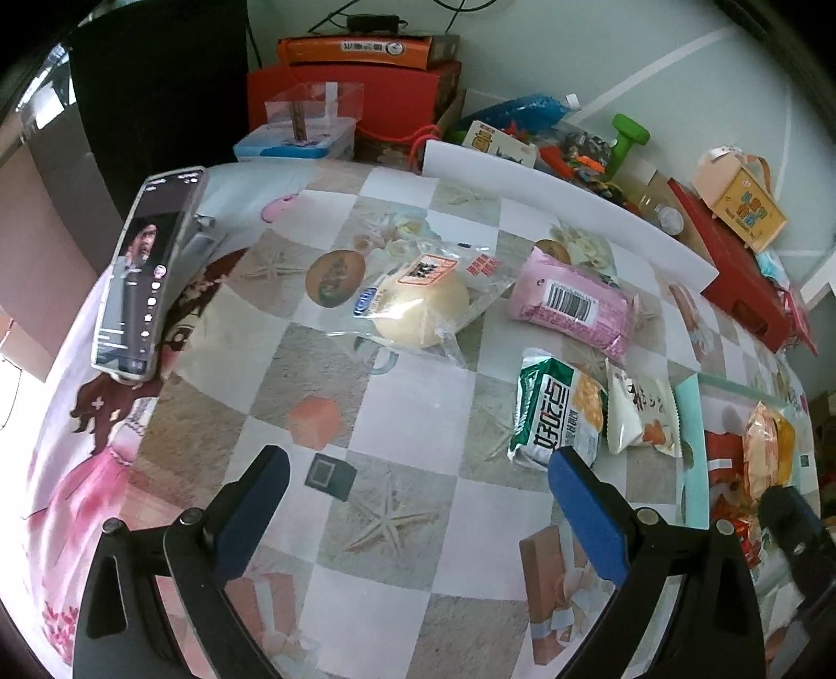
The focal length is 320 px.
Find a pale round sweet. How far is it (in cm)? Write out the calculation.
Pixel: (416, 309)
Opposite edges: (382, 314), (466, 308)
Size in the image = sqrt((466 - 382)^2 + (314 - 308)^2) = 84 px
Real size: about 4.5 cm
Depth = focal length * real size / size in the image = 320 * 4.5 / 84 = 17.1 cm
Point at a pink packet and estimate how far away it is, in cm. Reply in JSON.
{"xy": [553, 295], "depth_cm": 20.0}
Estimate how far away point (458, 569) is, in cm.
14.4
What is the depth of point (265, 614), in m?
0.117
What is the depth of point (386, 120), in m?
0.350
